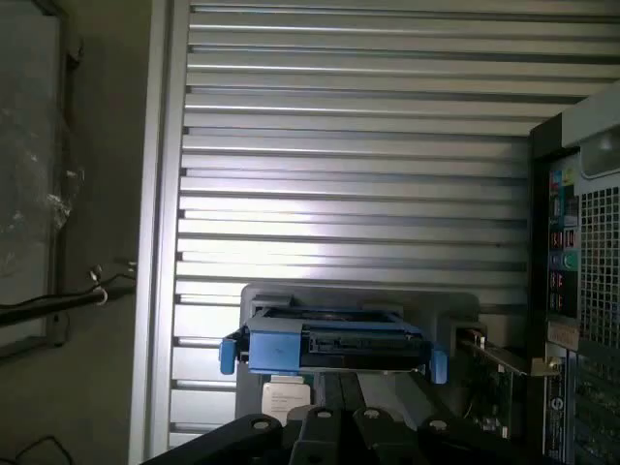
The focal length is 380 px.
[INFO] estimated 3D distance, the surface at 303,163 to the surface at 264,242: 3 in
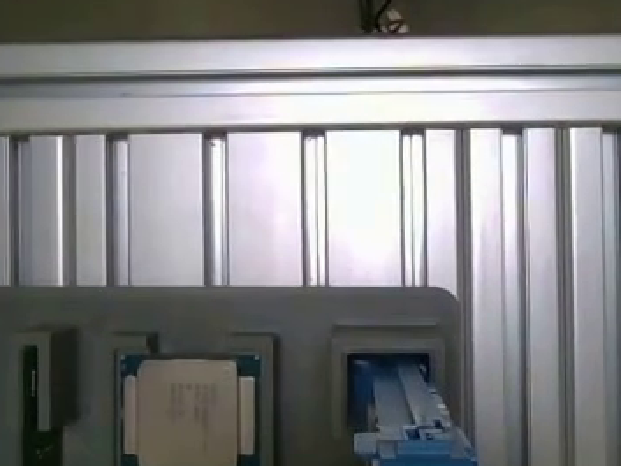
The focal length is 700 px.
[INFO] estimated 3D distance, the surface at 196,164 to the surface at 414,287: 4 in
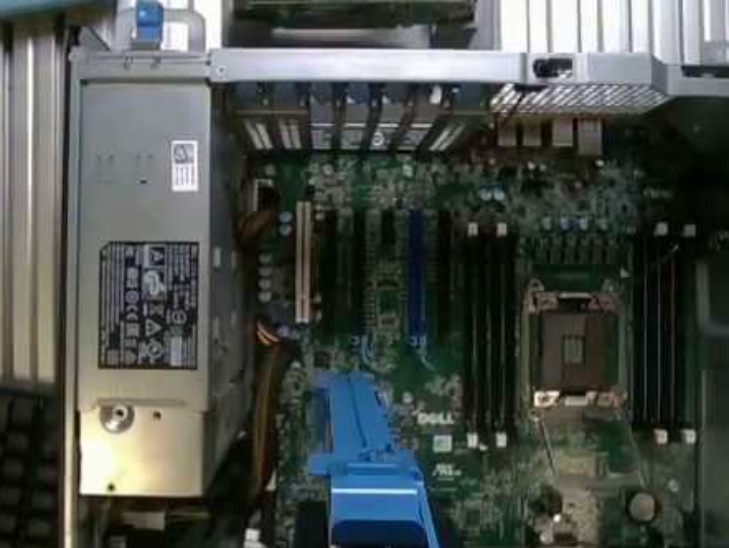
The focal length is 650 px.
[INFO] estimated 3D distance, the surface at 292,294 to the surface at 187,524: 7 in
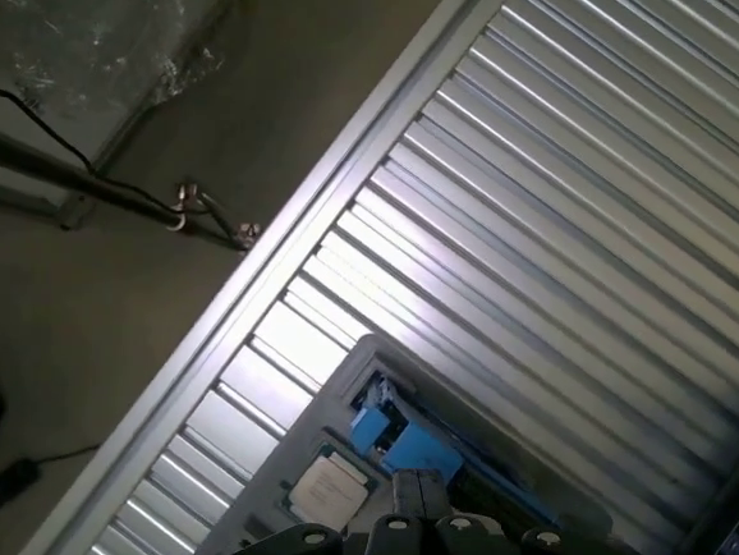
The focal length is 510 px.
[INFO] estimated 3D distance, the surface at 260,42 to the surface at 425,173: 41 in
